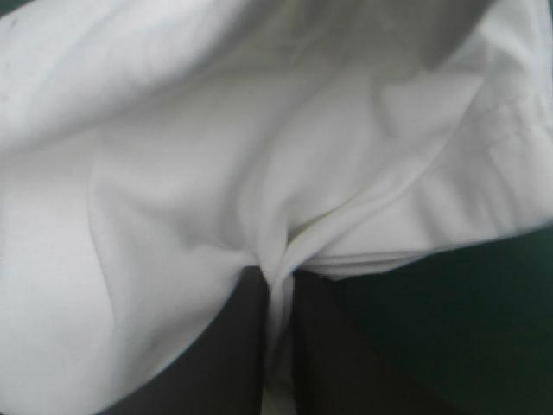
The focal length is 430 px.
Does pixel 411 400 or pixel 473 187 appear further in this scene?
pixel 473 187

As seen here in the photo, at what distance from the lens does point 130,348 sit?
0.127 m

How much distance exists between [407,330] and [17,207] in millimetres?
123

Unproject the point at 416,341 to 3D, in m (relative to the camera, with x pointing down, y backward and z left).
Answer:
(0.035, -0.097, -0.032)

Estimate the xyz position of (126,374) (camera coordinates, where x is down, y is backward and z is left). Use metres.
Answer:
(0.057, -0.130, 0.045)

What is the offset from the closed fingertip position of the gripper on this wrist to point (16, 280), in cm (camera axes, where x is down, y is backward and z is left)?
(-0.2, -1.7, 8.5)

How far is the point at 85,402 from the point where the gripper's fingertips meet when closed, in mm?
72

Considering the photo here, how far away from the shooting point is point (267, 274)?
0.103m

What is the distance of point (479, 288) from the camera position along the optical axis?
9.1 centimetres

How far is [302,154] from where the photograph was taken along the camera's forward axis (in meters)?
0.101

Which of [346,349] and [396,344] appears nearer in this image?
[346,349]

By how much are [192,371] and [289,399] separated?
0.147 ft

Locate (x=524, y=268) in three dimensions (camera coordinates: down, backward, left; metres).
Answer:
(0.016, -0.088, -0.051)

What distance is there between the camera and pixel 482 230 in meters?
0.089

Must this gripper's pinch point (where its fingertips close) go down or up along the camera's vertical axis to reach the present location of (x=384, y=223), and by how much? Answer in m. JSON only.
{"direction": "up", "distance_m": 0.024}

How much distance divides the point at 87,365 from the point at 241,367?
82 millimetres

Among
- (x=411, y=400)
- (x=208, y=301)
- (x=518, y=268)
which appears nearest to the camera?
(x=411, y=400)

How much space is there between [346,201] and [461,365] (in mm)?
44

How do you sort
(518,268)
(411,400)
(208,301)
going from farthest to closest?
1. (208,301)
2. (518,268)
3. (411,400)

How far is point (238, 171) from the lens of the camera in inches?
4.29

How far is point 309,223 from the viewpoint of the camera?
101mm

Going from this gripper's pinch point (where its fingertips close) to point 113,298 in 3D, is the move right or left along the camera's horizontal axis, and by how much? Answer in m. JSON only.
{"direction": "left", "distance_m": 0.049}

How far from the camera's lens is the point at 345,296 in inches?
4.05

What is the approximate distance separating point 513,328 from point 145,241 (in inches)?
3.66

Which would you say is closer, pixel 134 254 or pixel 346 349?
pixel 346 349

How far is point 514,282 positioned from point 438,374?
2.8 centimetres

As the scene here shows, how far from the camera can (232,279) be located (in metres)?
0.111
